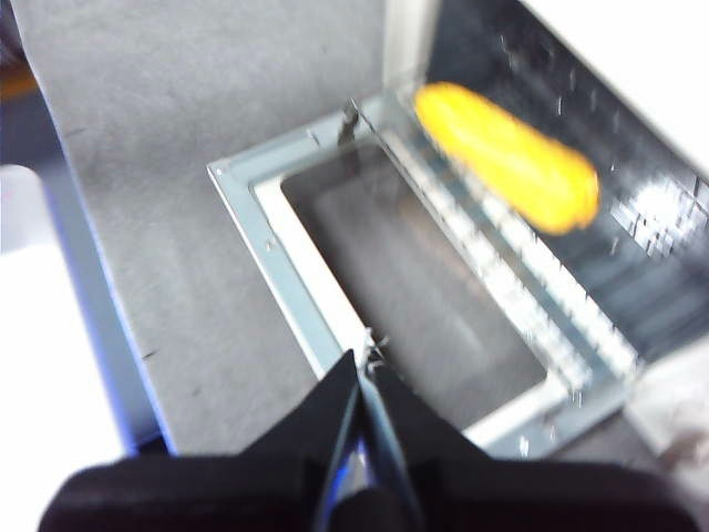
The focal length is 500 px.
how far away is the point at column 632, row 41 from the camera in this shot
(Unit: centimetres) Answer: ~21.0 centimetres.
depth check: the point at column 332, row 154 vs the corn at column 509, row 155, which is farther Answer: The point at column 332, row 154.
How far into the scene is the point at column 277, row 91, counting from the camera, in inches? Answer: ~18.3 inches.
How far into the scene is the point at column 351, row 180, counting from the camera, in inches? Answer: ~16.6 inches.
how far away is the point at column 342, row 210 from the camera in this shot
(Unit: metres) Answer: ~0.410 metres.
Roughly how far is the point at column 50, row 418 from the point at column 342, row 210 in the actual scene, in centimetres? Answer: ~25.5 centimetres.
